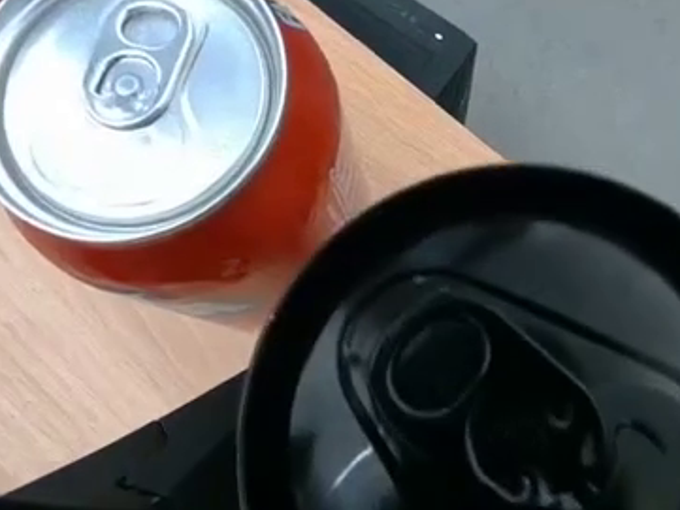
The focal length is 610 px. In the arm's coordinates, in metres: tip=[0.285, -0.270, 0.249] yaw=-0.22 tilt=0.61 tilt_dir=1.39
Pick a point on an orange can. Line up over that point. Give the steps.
Orange can: pixel (155, 108)
Where the gripper would land: (469, 393)
Offset right in the image: about -0.055 m
Offset up in the image: about 0.041 m
Image right, in the arm's axes = (cos(yaw), sin(yaw)) = (cos(-0.22), sin(-0.22)) = (0.976, -0.218)
Image up, in the arm's axes = (-sin(yaw), cos(yaw)) = (0.218, 0.976)
Move = offset right * image right + offset up * image up = -0.055 * (0.976, -0.218) + 0.041 * (0.218, 0.976) = (-0.045, 0.052) m
New position = tip + move = (0.285, -0.270) + (-0.045, 0.052) = (0.240, -0.218) m
Distance to move = sqrt((-0.045)^2 + 0.052^2) = 0.069 m
Lined up before moving (within 0.02 m)? 0.069 >= 0.02, so no
